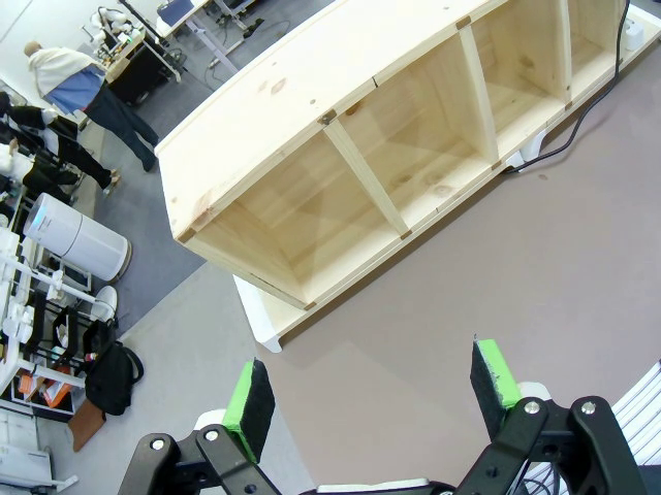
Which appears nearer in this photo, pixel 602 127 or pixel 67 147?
pixel 602 127

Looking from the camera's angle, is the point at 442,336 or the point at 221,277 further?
the point at 221,277

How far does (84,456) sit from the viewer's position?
1.970 meters

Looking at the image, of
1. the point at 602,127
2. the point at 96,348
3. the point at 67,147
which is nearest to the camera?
the point at 602,127

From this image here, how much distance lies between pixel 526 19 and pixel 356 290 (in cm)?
54.1

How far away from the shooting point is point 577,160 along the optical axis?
0.538 m

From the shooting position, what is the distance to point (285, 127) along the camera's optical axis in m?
0.378

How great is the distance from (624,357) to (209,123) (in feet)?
2.192

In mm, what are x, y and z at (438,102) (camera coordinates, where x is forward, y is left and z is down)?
(573, -181, -251)

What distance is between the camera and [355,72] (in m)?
0.362

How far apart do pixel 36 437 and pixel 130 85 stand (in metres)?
3.672

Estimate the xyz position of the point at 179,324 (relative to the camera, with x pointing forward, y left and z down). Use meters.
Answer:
(1.959, 0.846, 0.400)

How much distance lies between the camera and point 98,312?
2.261 metres

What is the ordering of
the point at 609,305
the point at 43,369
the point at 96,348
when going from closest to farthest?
the point at 609,305 → the point at 43,369 → the point at 96,348

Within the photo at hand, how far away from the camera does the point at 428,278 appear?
589 millimetres

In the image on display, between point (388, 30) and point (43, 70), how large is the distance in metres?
2.506

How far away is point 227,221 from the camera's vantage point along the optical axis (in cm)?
51.1

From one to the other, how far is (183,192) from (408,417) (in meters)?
0.442

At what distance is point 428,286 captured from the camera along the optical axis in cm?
58.3

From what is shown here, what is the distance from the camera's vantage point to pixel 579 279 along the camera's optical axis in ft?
1.547

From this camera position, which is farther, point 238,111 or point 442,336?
point 442,336

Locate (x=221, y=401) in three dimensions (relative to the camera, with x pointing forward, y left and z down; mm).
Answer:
(1636, 516, 708)

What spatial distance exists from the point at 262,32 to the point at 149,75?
136.5 centimetres
